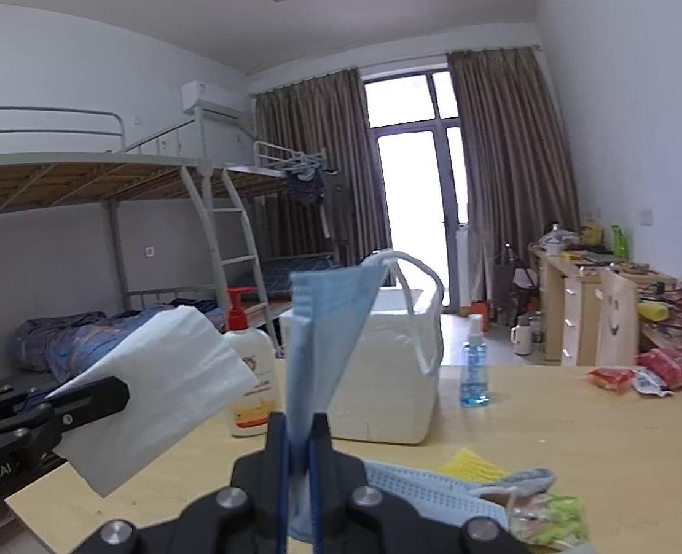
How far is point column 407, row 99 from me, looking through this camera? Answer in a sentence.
Seen from the camera, point column 407, row 99 lies at a depth of 12.4 feet.
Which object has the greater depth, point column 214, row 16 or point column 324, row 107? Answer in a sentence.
Between point column 214, row 16 and point column 324, row 107, the object deeper in the scene is point column 324, row 107.
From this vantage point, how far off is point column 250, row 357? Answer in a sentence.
Point column 250, row 357 appears at a camera distance of 1.5 feet.
